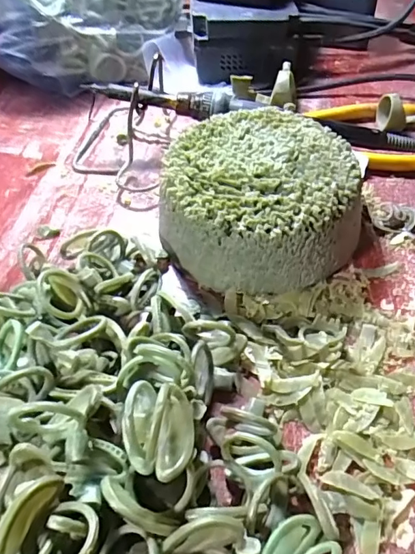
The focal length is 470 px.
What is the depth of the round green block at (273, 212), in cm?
24.9
